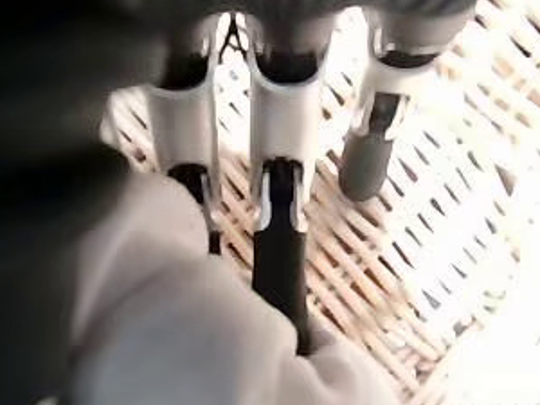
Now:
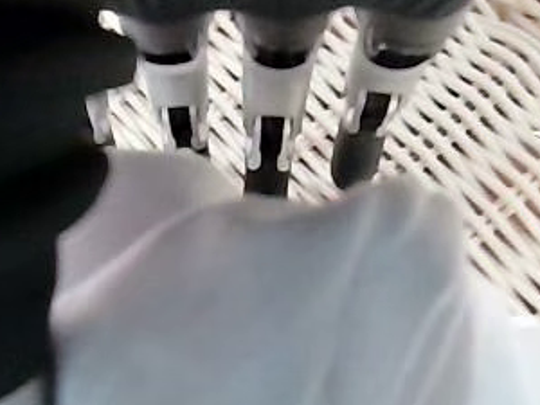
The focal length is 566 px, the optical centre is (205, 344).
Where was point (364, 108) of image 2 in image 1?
on the gripper
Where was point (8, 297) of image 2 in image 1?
on the gripper
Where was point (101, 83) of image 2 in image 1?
on the gripper
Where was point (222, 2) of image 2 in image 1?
on the gripper
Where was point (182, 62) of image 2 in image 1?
on the gripper
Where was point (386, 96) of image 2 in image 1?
on the gripper
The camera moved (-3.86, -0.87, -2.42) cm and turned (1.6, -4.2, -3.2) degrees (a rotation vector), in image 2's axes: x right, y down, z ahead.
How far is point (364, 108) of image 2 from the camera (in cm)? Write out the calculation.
Same point in image 1: it moves with the camera, so can't triangulate
Depth: about 12.6 cm
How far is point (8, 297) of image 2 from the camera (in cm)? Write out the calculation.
Same point in image 1: it moves with the camera, so can't triangulate
Depth: about 6.6 cm
